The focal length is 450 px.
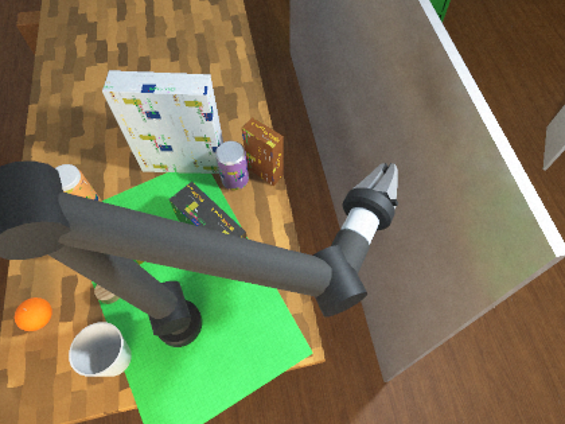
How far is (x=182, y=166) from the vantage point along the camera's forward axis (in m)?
1.107

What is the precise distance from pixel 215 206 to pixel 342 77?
686mm

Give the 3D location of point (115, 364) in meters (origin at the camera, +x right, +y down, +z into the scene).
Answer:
(-0.289, 0.261, 0.844)

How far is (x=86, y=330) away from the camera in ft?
2.860

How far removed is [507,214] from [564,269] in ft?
4.687

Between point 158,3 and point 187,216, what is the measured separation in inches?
32.92

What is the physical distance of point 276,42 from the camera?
7.825ft

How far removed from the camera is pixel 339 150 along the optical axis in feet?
5.358

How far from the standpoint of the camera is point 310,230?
1.883 m

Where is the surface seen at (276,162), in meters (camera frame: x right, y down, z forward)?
(-0.012, -0.116, 1.037)

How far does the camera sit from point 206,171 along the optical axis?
1.125 m

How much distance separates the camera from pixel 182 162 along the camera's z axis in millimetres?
1091

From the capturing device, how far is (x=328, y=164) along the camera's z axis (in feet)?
6.154

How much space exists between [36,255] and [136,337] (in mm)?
527

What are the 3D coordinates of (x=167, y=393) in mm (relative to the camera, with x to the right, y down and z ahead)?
(-214, 340, 914)

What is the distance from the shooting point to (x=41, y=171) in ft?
1.527

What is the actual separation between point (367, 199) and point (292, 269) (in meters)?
0.163
